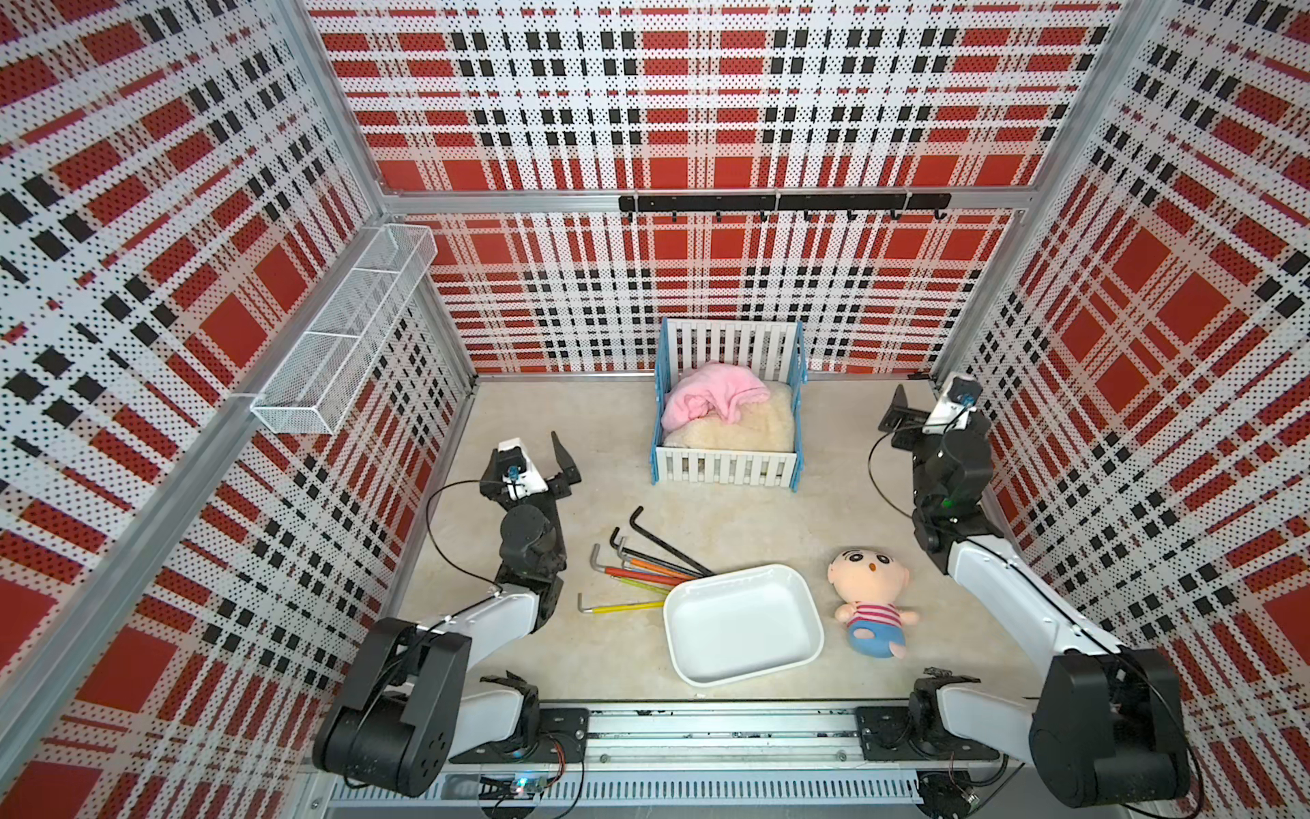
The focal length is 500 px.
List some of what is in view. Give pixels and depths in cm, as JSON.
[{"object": "small black hex key", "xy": [615, 532], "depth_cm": 96.7}, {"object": "orange hex key", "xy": [619, 551], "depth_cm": 93.2}, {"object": "red hex key", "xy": [595, 549], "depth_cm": 94.2}, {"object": "yellow hex key", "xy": [640, 605], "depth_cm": 87.5}, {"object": "green hex key", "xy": [626, 581], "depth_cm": 91.0}, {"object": "cream fleece mattress", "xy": [772, 422], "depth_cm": 103.2}]
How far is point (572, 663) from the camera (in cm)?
82.7
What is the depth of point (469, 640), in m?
0.465
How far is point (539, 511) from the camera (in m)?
0.647
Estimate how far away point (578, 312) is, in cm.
115.3
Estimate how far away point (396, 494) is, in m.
0.980
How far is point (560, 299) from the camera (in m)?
1.119
